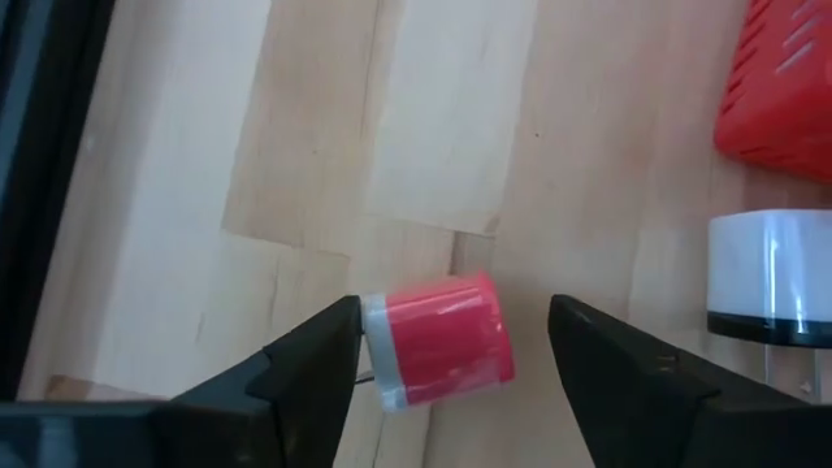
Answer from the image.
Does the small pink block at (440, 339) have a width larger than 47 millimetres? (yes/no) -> No
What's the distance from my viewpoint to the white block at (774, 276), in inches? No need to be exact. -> About 4 inches
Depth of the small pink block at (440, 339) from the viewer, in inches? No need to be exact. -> About 4 inches
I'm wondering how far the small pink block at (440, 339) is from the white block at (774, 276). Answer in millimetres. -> About 85 millimetres
